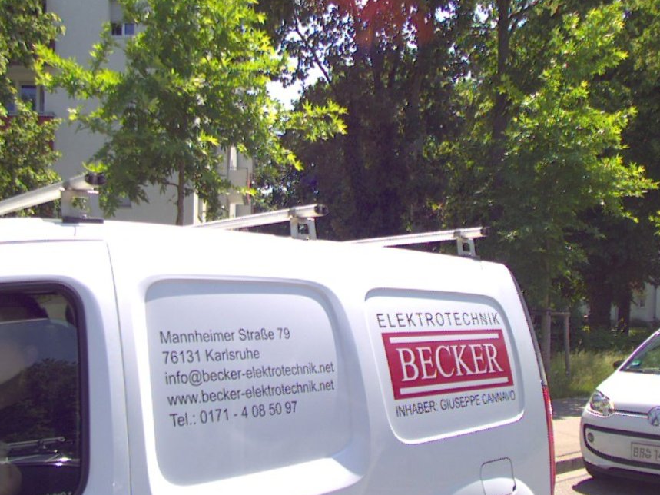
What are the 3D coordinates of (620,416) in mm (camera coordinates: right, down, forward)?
(2480, 1417, 6738)

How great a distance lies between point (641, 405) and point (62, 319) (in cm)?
587

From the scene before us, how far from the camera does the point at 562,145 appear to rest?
45.3ft

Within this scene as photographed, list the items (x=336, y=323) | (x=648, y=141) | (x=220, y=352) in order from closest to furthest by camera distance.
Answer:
(x=220, y=352)
(x=336, y=323)
(x=648, y=141)

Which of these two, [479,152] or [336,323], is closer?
[336,323]

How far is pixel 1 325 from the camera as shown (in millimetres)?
1970

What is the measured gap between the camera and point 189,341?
205 cm

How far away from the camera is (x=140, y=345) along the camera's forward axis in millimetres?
1985

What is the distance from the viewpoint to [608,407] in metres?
6.94

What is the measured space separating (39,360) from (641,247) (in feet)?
86.8

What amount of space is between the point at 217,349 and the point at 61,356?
43cm

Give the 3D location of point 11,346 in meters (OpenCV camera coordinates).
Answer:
(-0.82, 0.24, 1.89)

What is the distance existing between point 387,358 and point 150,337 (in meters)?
0.93

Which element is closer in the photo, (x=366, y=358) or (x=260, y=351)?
(x=260, y=351)

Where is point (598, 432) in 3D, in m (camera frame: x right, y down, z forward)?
(2.34, 1.57, 6.84)

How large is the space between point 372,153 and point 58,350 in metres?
15.0

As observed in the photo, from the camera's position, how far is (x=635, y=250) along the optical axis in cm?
2584

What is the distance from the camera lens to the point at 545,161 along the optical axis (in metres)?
14.2

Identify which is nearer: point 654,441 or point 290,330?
point 290,330

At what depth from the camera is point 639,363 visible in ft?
24.8

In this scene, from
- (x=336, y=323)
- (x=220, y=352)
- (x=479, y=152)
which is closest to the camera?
(x=220, y=352)

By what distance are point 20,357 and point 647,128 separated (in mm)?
26752

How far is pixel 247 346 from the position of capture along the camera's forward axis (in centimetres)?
225
